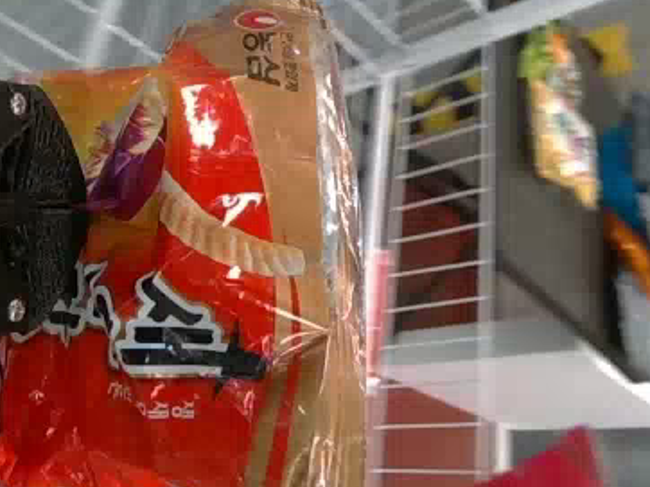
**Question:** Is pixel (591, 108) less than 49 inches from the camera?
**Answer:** no

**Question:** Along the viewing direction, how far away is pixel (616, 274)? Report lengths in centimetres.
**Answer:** 146.0 centimetres

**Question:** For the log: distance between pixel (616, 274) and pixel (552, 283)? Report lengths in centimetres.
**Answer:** 28.3 centimetres

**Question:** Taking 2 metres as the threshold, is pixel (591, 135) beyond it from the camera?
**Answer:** no

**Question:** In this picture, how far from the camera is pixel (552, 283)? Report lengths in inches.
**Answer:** 49.6 inches

